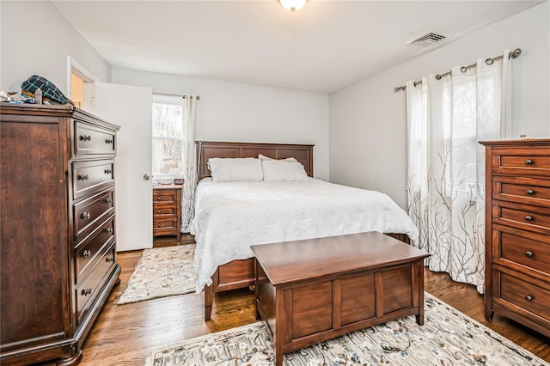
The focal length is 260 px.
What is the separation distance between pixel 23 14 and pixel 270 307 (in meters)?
2.59

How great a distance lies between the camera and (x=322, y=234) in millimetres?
2154

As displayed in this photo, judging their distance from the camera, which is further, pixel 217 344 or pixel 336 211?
pixel 336 211

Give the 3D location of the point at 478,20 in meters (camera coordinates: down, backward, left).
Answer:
(-1.44, -2.28, -1.79)

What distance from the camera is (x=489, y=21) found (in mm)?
2289

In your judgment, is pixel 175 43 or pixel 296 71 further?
pixel 296 71

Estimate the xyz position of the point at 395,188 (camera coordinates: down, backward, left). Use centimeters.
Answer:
(7, -346, -162)

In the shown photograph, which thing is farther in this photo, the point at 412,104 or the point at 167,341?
the point at 412,104

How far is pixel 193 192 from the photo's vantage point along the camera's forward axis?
3.93 metres

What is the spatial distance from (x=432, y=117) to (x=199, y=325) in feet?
9.77

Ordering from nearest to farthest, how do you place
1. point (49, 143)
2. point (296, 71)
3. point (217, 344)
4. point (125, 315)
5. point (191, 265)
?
point (49, 143) → point (217, 344) → point (125, 315) → point (191, 265) → point (296, 71)

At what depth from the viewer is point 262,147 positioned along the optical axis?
4.32m

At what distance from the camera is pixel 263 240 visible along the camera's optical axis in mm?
1984

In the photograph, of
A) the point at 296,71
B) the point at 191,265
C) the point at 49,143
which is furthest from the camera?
the point at 296,71

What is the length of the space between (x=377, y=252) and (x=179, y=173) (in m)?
3.30

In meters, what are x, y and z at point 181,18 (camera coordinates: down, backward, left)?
(-1.48, -2.32, 0.84)

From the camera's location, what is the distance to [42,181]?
131 centimetres

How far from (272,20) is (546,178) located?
7.58ft

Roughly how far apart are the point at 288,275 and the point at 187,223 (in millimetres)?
2902

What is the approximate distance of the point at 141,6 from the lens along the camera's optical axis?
2.13m

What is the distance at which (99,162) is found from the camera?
6.12 feet

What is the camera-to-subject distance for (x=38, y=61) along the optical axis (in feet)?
6.47

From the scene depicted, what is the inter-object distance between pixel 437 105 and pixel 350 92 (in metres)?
1.75
